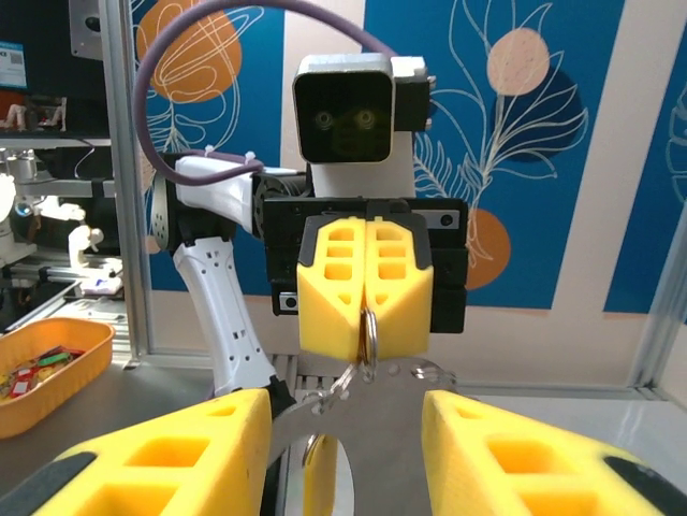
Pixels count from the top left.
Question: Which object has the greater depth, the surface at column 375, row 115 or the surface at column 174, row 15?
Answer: the surface at column 174, row 15

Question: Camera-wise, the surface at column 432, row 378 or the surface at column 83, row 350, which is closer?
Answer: the surface at column 432, row 378

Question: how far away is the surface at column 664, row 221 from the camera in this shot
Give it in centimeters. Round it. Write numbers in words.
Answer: seventy-eight centimetres

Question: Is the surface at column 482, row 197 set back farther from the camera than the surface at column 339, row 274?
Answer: yes

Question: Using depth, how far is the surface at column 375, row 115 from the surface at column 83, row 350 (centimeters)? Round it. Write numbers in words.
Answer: seventy-nine centimetres

